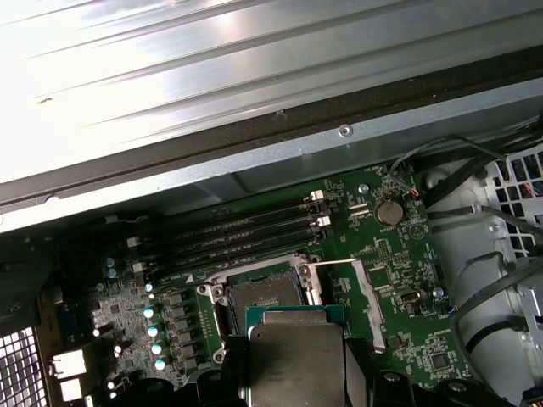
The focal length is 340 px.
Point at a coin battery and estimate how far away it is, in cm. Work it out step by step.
Location: (389, 210)
Edges: (379, 202), (399, 222)
Size in the image = sqrt((399 - 379)^2 + (222 - 202)^2) = 28 px
Actual size: about 2.3 cm
Depth = focal length * actual size / size in the image = 340 * 2.3 / 28 = 27.9 cm
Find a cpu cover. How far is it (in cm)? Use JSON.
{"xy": [367, 298], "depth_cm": 26.6}
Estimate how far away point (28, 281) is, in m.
0.215
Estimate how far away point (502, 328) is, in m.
0.265
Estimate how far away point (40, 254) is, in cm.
22.2
